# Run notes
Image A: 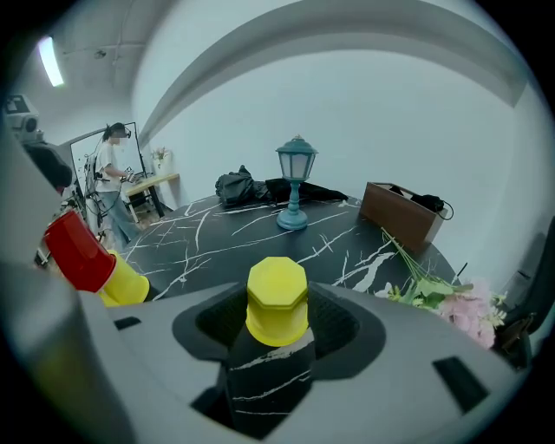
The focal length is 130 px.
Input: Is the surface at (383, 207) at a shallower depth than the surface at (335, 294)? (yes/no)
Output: no
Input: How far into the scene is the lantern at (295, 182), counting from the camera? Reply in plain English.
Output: The depth of the lantern at (295, 182) is 25.4 centimeters.
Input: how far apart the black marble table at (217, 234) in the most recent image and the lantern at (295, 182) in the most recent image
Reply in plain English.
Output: From the black marble table at (217, 234) in the most recent image to the lantern at (295, 182) in the most recent image it is 20.4 centimeters.
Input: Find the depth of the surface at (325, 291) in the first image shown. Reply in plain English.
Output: Relative to the camera, the surface at (325, 291) in the first image shown sits at a depth of 8.3 centimeters.
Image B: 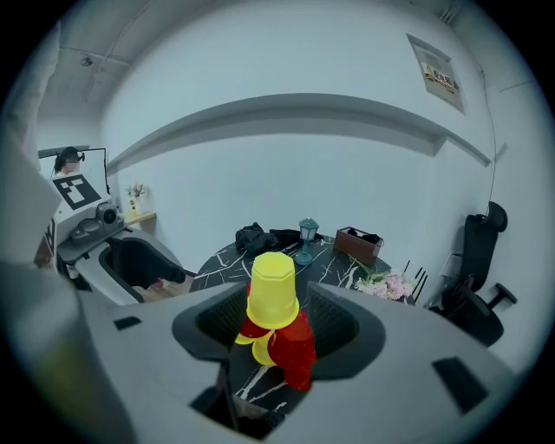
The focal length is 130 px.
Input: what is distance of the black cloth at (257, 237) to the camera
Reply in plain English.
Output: The camera is separated from the black cloth at (257, 237) by 59.4 centimeters.
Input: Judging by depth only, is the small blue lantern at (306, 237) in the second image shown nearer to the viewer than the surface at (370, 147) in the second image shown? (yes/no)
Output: yes
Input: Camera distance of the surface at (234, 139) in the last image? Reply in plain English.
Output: The surface at (234, 139) in the last image has a depth from the camera of 77.1 centimeters.
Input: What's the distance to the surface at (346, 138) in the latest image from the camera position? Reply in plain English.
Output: From the lens, the surface at (346, 138) in the latest image is about 62.8 centimeters away.
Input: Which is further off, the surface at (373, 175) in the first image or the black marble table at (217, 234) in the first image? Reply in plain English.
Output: Between the surface at (373, 175) in the first image and the black marble table at (217, 234) in the first image, the one lying at greater depth is the surface at (373, 175) in the first image.
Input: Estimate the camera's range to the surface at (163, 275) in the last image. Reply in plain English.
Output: Measured from the camera, the surface at (163, 275) in the last image is 13.4 centimeters away.
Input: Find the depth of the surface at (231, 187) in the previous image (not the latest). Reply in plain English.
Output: Measured from the camera, the surface at (231, 187) in the previous image (not the latest) is 39.7 centimeters away.
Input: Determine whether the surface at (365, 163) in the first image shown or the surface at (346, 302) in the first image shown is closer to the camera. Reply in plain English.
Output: For the surface at (365, 163) in the first image shown versus the surface at (346, 302) in the first image shown, closer to the camera is the surface at (346, 302) in the first image shown.
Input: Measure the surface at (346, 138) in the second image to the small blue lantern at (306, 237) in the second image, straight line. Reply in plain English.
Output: The direct distance between the surface at (346, 138) in the second image and the small blue lantern at (306, 237) in the second image works out to 63.1 centimeters.
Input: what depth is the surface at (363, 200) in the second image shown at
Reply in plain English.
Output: The z-distance from the camera to the surface at (363, 200) in the second image shown is 70.8 centimeters.
